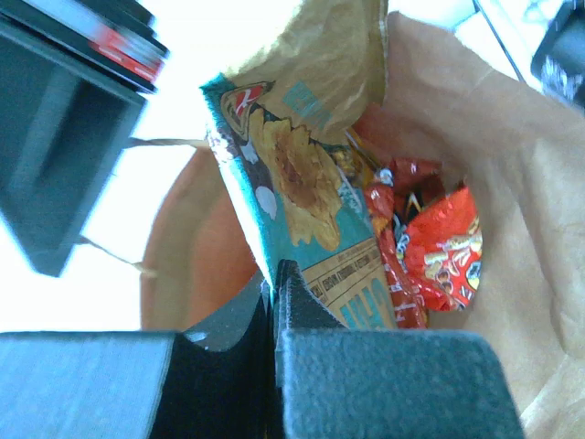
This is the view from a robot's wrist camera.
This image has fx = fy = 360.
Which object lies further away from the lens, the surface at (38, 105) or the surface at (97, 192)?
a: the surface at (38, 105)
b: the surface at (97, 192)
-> b
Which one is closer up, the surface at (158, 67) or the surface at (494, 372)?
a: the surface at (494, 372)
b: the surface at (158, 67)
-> a
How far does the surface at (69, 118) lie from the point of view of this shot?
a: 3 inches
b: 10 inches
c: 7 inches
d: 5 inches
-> d
